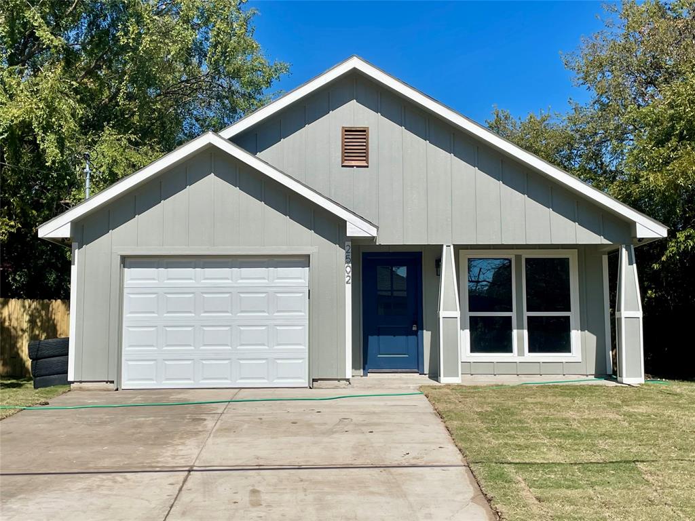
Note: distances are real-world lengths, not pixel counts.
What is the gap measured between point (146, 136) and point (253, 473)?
54.0ft

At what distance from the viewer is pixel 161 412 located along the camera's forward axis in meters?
8.59

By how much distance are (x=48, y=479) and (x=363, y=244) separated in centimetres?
692

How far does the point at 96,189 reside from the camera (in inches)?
609

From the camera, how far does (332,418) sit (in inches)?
319

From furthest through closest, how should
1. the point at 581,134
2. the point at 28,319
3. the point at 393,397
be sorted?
1. the point at 581,134
2. the point at 28,319
3. the point at 393,397

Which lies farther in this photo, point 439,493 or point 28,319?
point 28,319

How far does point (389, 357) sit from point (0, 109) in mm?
8703

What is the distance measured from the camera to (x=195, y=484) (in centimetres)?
553

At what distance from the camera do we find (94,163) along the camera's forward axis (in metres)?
15.8

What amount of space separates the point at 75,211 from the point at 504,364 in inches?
323

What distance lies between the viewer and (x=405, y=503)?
5.07m

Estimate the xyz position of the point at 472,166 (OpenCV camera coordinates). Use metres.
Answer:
(2.31, -1.74, 11.38)

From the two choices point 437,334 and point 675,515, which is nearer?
point 675,515

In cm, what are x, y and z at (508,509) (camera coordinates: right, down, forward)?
(126, 194, 479)

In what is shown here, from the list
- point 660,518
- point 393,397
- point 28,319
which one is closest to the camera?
point 660,518

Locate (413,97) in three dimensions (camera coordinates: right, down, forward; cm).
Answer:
(122, -300, 1128)

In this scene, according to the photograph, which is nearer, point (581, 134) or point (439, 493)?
point (439, 493)

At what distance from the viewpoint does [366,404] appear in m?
9.09

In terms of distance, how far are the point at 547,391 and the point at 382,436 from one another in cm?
401

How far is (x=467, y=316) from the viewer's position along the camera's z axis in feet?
39.2

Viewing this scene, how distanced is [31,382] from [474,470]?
1028cm

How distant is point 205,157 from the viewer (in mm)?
10430
